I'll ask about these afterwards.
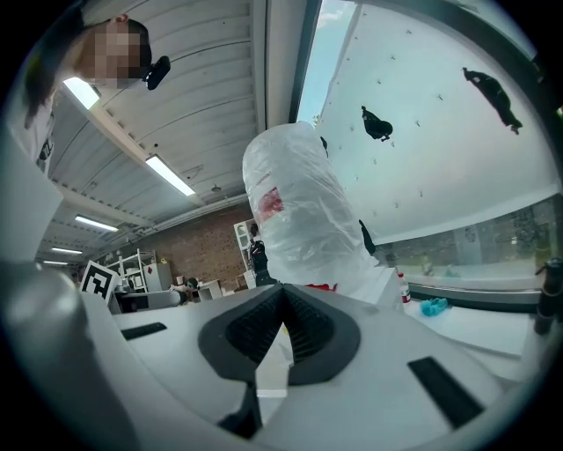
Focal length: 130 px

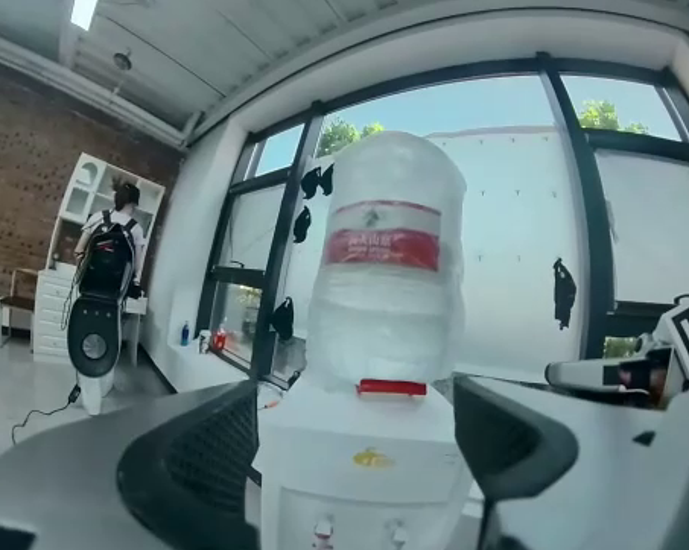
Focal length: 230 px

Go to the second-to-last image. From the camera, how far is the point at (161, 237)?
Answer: About 3.22 m
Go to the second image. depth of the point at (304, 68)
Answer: About 1.43 m
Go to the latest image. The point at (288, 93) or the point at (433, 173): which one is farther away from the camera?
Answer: The point at (288, 93)
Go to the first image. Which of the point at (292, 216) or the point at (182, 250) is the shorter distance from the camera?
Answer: The point at (292, 216)
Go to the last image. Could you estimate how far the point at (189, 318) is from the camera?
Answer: About 1.87 m
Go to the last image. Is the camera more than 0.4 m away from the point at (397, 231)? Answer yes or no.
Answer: No
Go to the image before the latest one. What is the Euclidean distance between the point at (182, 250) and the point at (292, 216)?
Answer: About 4.24 m
